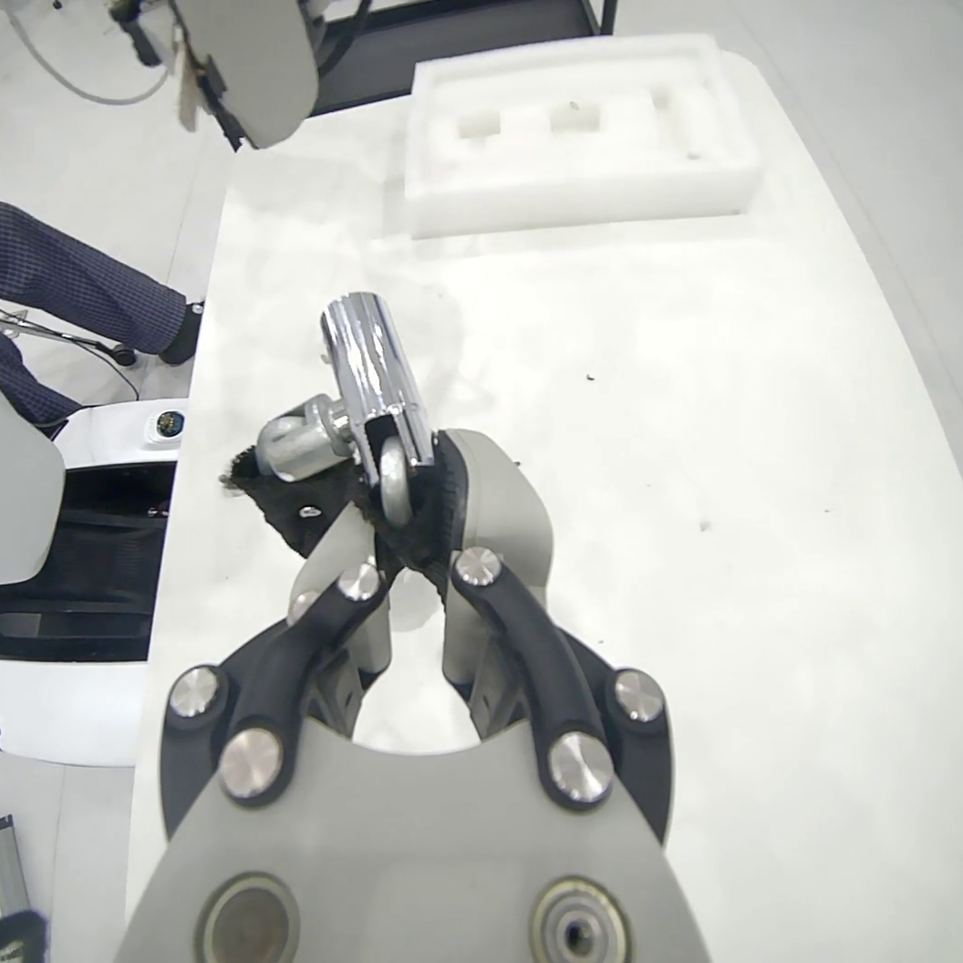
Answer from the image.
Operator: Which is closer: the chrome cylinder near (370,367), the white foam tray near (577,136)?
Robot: The chrome cylinder.
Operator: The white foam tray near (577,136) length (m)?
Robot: 0.297m end to end.
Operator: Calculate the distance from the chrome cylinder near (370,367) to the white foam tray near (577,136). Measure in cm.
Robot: Around 42.6cm.
